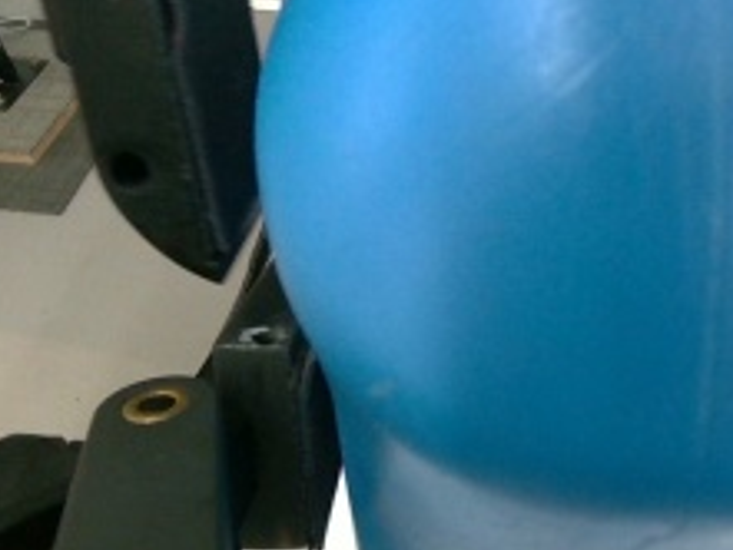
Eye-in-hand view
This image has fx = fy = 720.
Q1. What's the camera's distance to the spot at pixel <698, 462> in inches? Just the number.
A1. 2.0

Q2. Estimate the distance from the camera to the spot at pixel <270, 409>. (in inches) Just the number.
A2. 3.1

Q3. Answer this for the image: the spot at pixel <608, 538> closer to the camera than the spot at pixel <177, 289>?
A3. Yes.

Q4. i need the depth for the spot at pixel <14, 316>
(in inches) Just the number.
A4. 48.4

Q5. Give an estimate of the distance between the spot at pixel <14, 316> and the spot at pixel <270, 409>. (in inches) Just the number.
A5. 50.2

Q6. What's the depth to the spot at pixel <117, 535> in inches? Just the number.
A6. 2.4

